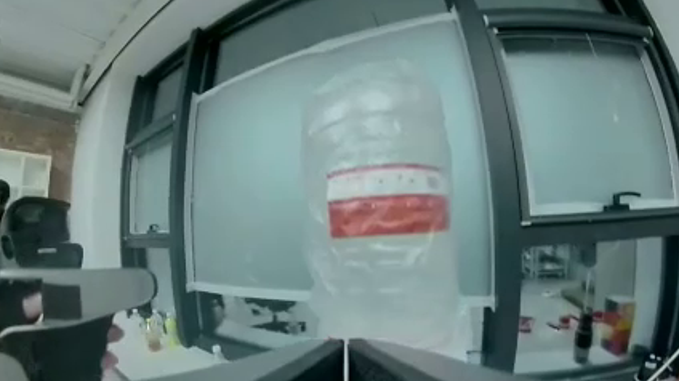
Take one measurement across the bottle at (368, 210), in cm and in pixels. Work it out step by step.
Real span: about 21.1 cm
Edge pixels: (310, 215), (449, 205)
Span in pixels = sqrt((449 - 310)^2 + (215 - 205)^2) = 139 px
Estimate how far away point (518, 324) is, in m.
0.680
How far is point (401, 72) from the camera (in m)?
0.330
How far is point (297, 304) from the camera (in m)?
1.146
